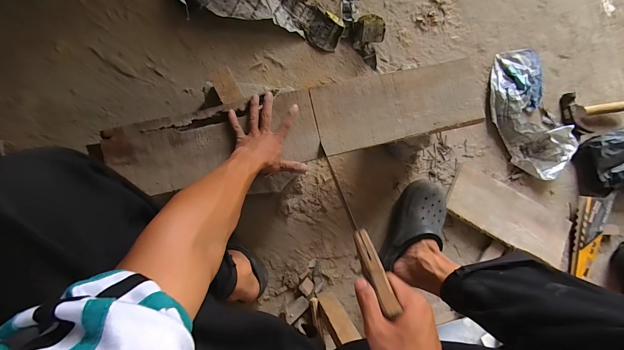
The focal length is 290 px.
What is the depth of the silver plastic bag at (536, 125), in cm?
78.5
